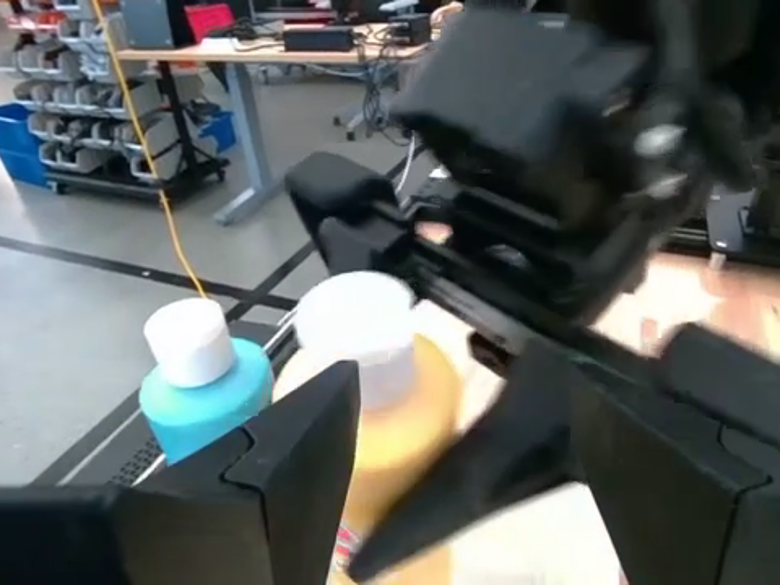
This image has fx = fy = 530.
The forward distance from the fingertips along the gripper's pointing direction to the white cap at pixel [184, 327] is three inches.
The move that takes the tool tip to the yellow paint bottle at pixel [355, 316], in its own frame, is one inch to the left, zero inches up and one inch forward.
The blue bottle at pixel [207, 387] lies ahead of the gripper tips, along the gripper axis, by three inches.
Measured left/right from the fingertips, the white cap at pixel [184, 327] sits four inches to the left.
